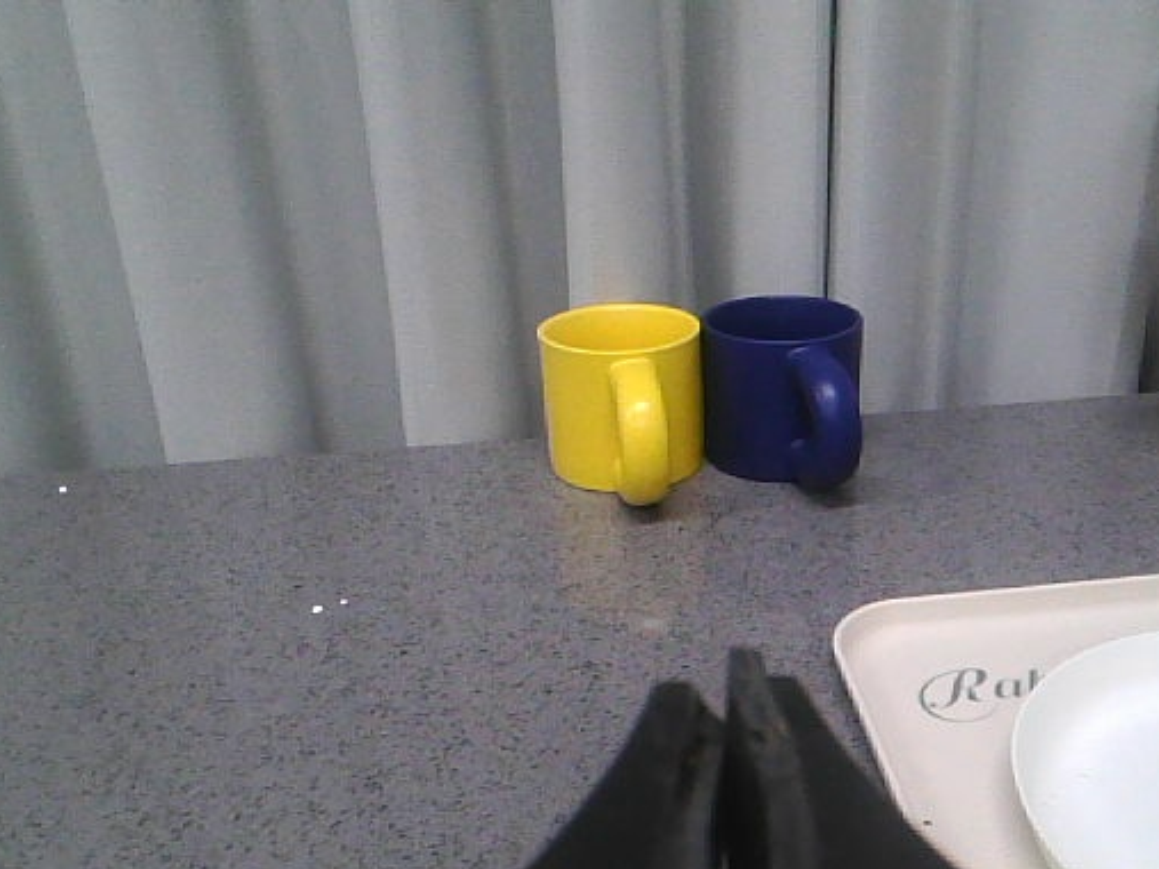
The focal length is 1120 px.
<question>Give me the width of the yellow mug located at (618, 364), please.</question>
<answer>8.4 cm</answer>
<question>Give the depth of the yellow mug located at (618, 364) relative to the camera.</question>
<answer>56.6 cm</answer>
